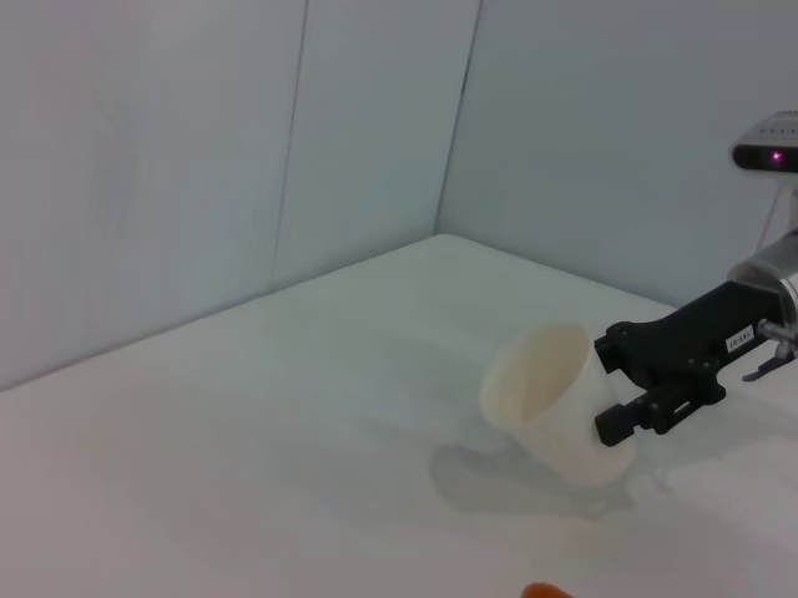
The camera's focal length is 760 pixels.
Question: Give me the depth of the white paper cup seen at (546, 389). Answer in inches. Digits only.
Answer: 18.4

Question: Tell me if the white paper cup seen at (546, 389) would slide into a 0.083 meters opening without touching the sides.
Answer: Yes

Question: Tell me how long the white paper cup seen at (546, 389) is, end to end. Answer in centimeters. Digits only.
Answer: 9.7

